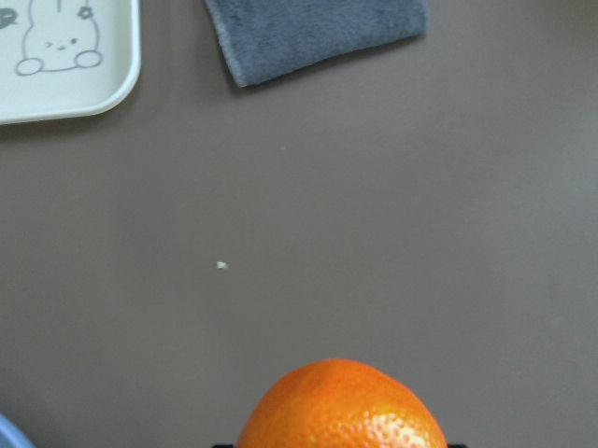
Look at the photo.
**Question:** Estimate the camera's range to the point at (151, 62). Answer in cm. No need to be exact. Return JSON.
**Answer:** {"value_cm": 28}

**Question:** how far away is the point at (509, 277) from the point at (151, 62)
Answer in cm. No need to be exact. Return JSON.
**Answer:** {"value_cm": 26}

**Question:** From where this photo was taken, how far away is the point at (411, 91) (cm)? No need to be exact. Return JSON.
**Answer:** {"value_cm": 26}

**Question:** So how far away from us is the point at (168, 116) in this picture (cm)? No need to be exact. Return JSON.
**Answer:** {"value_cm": 27}

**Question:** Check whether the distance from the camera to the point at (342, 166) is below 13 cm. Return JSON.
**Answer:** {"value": false}

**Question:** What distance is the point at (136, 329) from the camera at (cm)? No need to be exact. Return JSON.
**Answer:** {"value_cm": 26}

